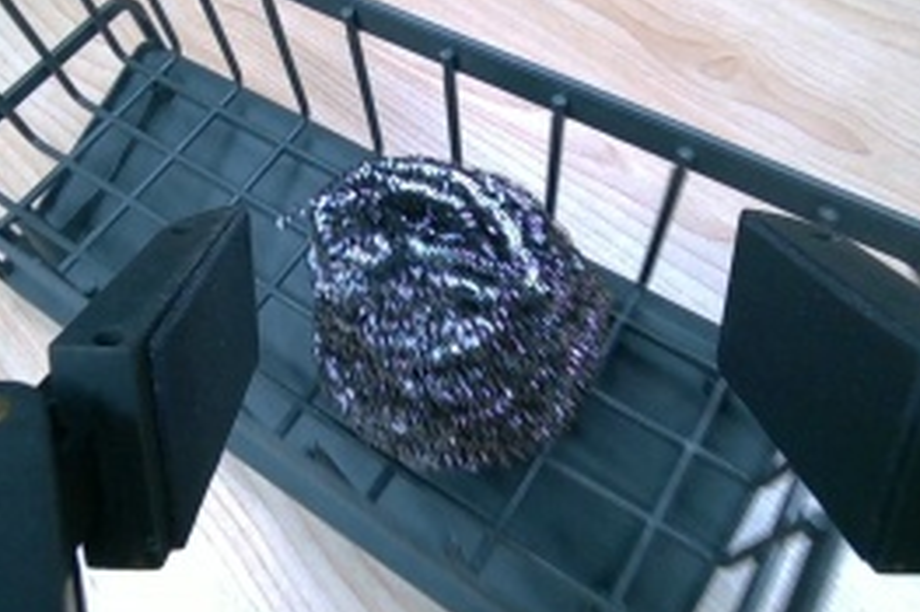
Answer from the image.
The width of the scourer at pixel (460, 306) is 57 millimetres.
The distance between the lens and the scourer at pixel (460, 306) is 132 millimetres.
